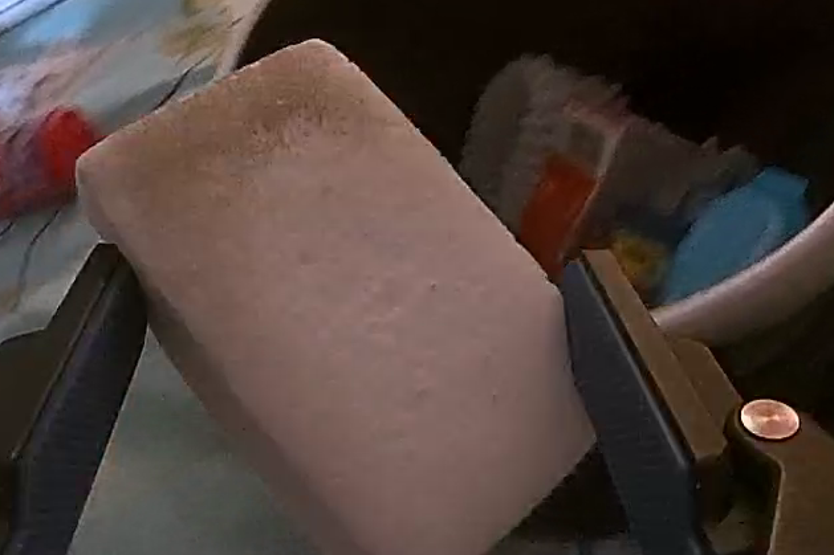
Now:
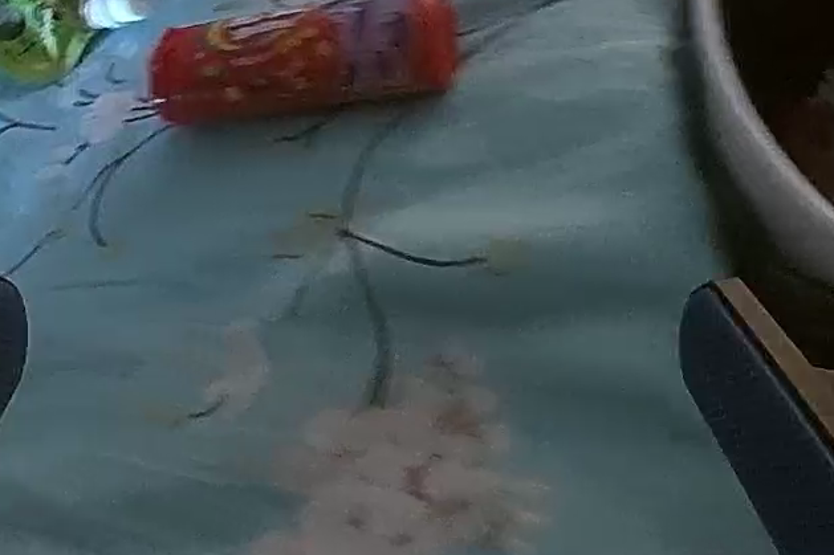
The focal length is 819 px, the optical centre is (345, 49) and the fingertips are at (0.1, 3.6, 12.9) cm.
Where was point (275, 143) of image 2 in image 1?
out of view
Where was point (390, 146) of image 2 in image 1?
[47, 236]
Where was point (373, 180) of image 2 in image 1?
[33, 265]
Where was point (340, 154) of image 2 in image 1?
[18, 247]
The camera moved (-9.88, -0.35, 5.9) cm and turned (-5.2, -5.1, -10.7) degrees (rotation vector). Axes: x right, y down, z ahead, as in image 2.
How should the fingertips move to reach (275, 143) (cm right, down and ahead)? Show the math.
Same point in image 1: out of view, so can't triangulate
Depth by eye ≈ 23.4 cm
Right of the camera = (x - centre x) × depth / focal length = (275 - 345) × 23.4 / 819 = -2.0 cm
Down from the camera = (y - centre y) × depth / focal length = (143 - 49) × 23.4 / 819 = 2.7 cm
Offset = (right, down, depth) - fingertips = (-2.0, 2.7, 23.4) - (0.1, 3.6, 12.9) = (-2.1, -0.9, 10.5) cm
Between the fingers? no
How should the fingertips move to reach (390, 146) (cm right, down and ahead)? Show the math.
Same point in image 1: (47, 236)
Lens distortion: too large to triangulate
Depth by eye ≈ 21.7 cm
Right of the camera = (x - centre x) × depth / focal length = (390 - 345) × 21.7 / 819 = 1.2 cm
Down from the camera = (y - centre y) × depth / focal length = (146 - 49) × 21.7 / 819 = 2.6 cm
Offset = (right, down, depth) - fingertips = (1.2, 2.6, 21.7) - (0.1, 3.6, 12.9) = (1.1, -1.0, 8.8) cm
Between the fingers? no
